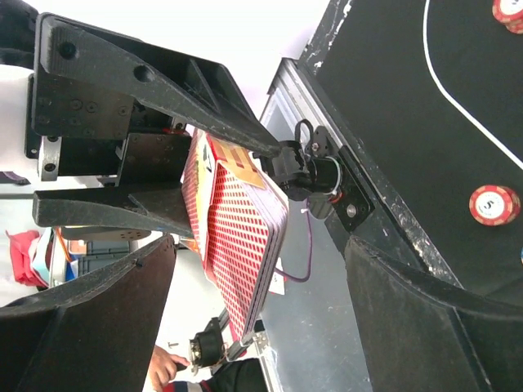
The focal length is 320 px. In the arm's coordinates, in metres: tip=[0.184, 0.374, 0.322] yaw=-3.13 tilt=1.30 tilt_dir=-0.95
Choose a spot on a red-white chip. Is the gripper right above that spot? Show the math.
Red-white chip: at (494, 206)
Going straight down, the gripper lands at: (258, 241)
Gap right in the image ≈ -0.046 m (measured in the arm's xy plane; from this camera angle, the point appears right of the landing spot)
Gap up in the image ≈ 0.022 m
Image right, in the arm's axes = (cos(yaw), sin(yaw)) = (cos(-3.13), sin(-3.13)) = (-1.000, -0.012)
Image up, in the arm's axes = (-sin(yaw), cos(yaw)) = (0.012, -1.000)
Move = gap right × image right + gap up × image up = -0.046 × (-1.000, -0.012) + 0.022 × (0.012, -1.000) = (0.046, -0.021) m
Target = tip + move = (0.184, 0.374) + (0.046, -0.021) = (0.230, 0.353) m
Distance to move = √(0.046² + (-0.021)²) = 0.051 m
Lined up (within 0.02 m)? 0.051 ≥ 0.02, so no
